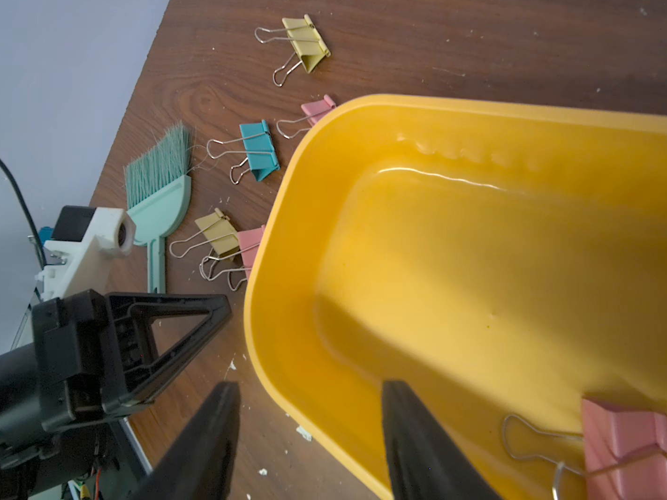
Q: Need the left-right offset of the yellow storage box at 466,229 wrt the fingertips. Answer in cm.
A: It comes to 10.4 cm to the right.
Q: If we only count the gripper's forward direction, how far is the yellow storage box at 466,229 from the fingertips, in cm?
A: Approx. 11.0 cm.
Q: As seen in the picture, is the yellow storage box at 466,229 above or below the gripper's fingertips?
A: The yellow storage box at 466,229 appears above the gripper's fingertips in the picture.
